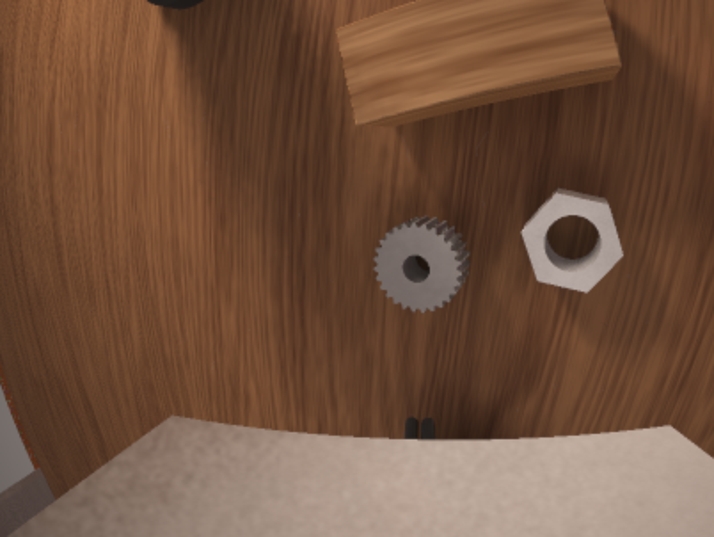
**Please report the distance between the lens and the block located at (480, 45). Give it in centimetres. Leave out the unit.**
14.5

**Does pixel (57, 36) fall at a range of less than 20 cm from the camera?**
No.

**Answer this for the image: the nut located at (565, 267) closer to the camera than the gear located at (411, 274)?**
Yes.

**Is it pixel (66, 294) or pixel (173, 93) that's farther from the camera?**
pixel (66, 294)

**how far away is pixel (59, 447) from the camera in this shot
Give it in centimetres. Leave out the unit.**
60.0

